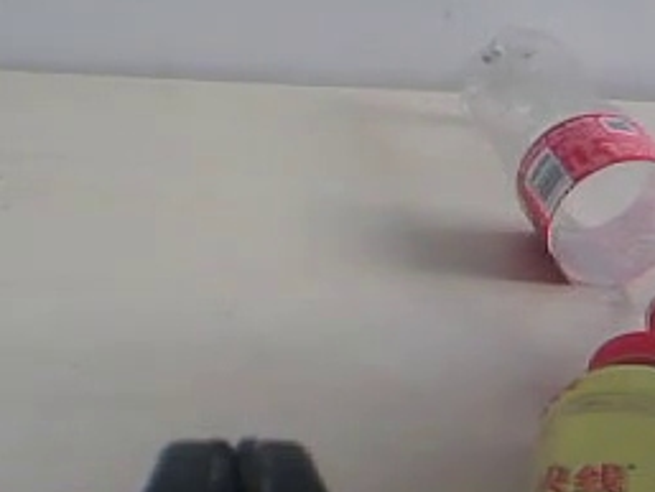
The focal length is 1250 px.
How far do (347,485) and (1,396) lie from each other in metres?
0.125

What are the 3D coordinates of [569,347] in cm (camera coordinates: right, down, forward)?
(9.6, 4.0, 51.3)

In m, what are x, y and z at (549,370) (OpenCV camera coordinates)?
(0.085, 0.048, 0.497)

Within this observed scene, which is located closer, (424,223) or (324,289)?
(324,289)

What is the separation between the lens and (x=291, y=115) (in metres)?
0.664

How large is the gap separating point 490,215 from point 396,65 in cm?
15.2

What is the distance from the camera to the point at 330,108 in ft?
2.230

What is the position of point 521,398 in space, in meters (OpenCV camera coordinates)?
(0.072, 0.057, 0.478)

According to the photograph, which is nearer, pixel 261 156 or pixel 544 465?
pixel 544 465

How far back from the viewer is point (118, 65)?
68.4cm

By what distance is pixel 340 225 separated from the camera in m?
0.571

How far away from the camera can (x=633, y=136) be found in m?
0.547

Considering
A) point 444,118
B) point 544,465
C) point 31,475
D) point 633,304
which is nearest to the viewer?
point 544,465

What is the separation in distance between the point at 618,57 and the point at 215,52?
23.7 cm

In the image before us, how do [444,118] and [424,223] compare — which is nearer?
[424,223]

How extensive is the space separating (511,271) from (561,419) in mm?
172

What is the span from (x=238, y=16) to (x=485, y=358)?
0.274 m

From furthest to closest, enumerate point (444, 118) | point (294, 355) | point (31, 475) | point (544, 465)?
point (444, 118), point (294, 355), point (31, 475), point (544, 465)

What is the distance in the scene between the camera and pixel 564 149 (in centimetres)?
54.7

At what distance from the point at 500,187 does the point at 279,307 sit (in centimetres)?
16.5

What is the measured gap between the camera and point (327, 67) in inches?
27.94

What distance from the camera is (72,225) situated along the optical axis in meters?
0.539

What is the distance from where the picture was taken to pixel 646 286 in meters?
0.514
